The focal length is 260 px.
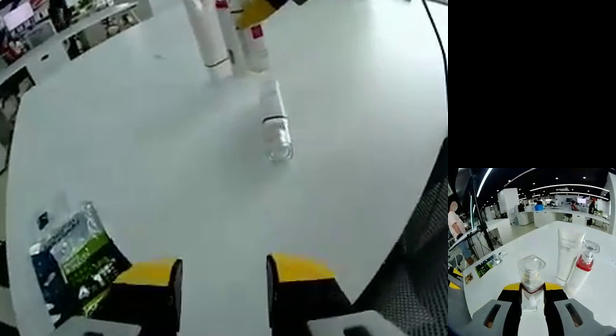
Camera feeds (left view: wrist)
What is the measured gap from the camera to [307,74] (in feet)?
1.211

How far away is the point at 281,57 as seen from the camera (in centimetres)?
42.5

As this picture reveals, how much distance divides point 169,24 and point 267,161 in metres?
0.752

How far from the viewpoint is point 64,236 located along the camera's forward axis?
10.14 inches

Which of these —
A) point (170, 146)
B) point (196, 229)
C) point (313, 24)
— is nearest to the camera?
point (196, 229)

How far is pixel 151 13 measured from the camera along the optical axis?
2.298 metres

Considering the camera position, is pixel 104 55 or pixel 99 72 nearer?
pixel 99 72

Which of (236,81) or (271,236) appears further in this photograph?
(236,81)

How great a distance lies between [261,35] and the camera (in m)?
0.268

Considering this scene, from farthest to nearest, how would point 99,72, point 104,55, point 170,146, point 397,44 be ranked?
point 104,55
point 99,72
point 397,44
point 170,146

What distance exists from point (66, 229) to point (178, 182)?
155mm

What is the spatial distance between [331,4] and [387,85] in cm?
50.3

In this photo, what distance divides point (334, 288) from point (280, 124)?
0.213 m

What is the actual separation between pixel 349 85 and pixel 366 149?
130 mm

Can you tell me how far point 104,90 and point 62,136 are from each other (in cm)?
15.2

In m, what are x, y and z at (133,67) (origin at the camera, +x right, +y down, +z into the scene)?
(-0.224, -0.242, 0.568)

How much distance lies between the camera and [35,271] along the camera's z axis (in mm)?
229

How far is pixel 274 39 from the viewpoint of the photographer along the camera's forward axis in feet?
1.616

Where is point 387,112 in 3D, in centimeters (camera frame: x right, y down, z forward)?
(20.9, -6.5, 27.3)

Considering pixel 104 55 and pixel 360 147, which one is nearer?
pixel 360 147

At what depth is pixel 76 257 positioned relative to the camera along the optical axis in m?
0.234

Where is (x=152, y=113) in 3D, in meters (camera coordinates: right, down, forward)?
(-0.114, -0.085, 0.393)

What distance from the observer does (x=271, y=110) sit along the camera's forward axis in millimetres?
284
